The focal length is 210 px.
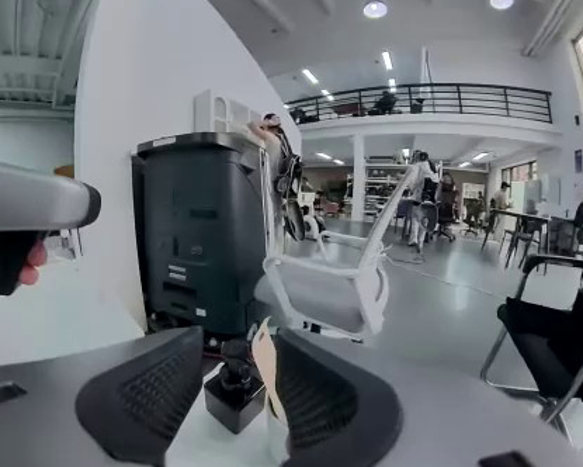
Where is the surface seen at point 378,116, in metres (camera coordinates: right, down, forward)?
(2.112, -2.654, 4.567)

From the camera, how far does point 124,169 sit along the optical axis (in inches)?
28.74

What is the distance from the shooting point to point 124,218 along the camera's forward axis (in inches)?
30.33

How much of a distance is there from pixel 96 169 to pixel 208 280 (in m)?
0.679

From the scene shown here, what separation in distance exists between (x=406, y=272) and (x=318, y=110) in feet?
15.859

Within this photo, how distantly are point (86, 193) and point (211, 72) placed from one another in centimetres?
278.6

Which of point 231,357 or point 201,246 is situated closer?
point 231,357

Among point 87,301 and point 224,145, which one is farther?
point 224,145

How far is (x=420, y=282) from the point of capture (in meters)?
2.137

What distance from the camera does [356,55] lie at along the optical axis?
4626 millimetres

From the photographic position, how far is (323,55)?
4794 millimetres

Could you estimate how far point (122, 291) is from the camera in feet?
2.643

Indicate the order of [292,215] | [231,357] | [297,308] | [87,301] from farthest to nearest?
[292,215] → [297,308] → [87,301] → [231,357]

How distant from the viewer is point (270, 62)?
5.097 m

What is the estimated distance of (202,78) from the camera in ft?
6.206

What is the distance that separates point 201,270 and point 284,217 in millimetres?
1225

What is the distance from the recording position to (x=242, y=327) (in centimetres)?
89.2

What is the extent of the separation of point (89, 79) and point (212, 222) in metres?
0.826

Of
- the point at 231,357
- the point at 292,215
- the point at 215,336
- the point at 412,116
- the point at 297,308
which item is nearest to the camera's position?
the point at 231,357

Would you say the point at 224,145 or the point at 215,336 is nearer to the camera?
the point at 224,145

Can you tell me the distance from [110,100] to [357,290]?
47.09 inches

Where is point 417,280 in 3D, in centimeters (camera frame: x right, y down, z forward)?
(134.2, 48.7, 216.1)

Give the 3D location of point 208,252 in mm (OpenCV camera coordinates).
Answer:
(-326, 78, 794)
